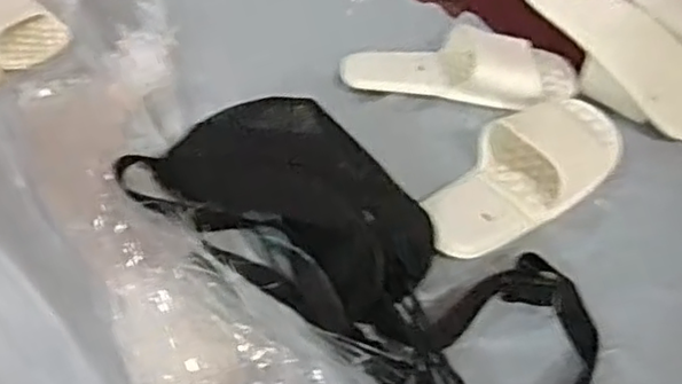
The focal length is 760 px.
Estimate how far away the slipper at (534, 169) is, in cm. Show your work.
Edges: (431, 220), (611, 120)
True size across the view ≈ 18.9 cm
Apparent size = √((611 − 431)² + (220 − 120)²) = 206 px
Distance from the camera = focal length × true size ÷ apparent size = 760 × 18.9 ÷ 206 = 69.7 cm
